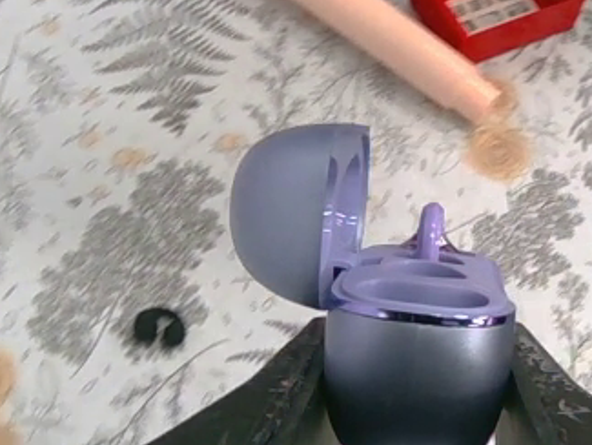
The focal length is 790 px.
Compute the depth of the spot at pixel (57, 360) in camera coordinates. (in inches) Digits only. 17
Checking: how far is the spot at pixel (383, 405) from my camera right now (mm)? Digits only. 103
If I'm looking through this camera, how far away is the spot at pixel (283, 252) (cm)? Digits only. 11
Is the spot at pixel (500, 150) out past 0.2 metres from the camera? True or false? true
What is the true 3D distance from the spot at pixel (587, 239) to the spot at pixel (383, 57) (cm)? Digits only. 17
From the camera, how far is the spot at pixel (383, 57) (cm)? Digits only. 49
